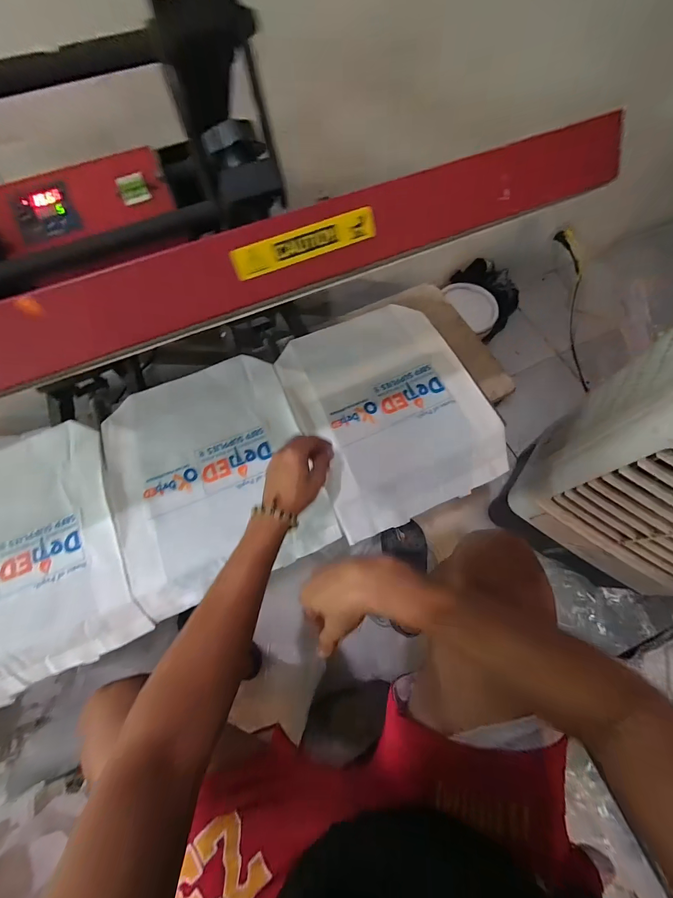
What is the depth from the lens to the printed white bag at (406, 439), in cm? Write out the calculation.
Edge pixels: (356, 315), (435, 507)
Physical size across the line of sight ≈ 38.3 cm
Apparent size = √((435 - 356)² + (507 - 315)²) = 208 px
Focal length ≈ 340 px
Distance = focal length · physical size / apparent size = 340 · 38.3 / 208 = 62.6 cm
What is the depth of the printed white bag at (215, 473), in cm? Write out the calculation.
Edge pixels: (196, 372), (279, 567)
Physical size across the line of sight ≈ 37.7 cm
Apparent size = √((279 - 196)² + (567 - 372)²) = 212 px
Distance = focal length · physical size / apparent size = 340 · 37.7 / 212 = 60.5 cm
